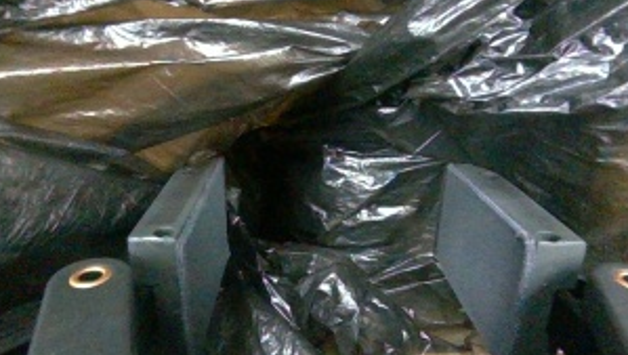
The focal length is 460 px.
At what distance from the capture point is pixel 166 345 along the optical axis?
0.07 m

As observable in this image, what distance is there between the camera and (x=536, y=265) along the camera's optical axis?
73 millimetres

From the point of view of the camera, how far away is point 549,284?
0.07 m

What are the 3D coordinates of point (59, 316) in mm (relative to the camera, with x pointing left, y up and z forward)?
(32, -18, 56)

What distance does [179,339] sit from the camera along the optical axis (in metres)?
0.07

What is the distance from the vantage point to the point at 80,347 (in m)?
0.05

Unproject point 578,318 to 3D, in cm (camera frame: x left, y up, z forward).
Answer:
(-3.9, -2.1, 6.8)

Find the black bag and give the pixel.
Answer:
(309, 127)

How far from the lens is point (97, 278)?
66 mm

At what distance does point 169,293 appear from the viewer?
7.0 centimetres

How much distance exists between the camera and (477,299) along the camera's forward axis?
0.09m
